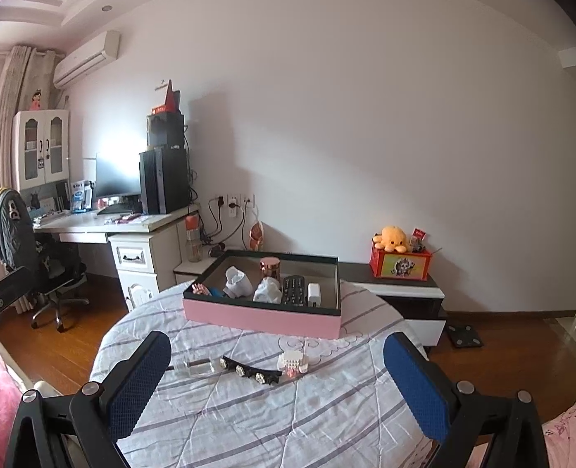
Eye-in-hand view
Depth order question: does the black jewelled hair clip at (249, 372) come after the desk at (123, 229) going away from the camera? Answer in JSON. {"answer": false}
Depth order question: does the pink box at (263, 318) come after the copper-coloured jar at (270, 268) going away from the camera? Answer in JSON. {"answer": false}
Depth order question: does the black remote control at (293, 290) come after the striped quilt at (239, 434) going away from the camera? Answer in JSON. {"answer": true}
